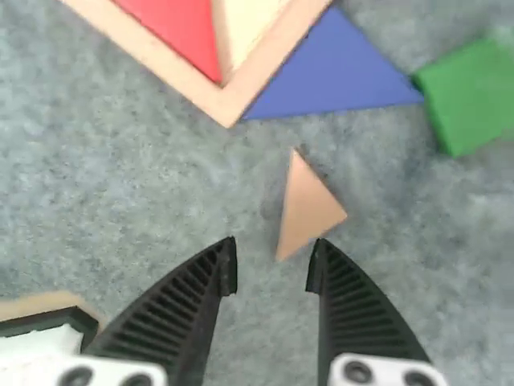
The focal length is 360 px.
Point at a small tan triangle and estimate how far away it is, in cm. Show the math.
Location: (307, 207)
Edges: (283, 204), (346, 213)
Size in pixels = √((346 - 283)² + (213 - 204)²) = 64 px
Actual size ≈ 2.6 cm
Depth = focal length × actual size / size in pixels = 360 × 2.6 / 64 = 14.6 cm
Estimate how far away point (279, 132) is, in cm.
14.0
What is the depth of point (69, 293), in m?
0.163
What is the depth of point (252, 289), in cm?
16.7
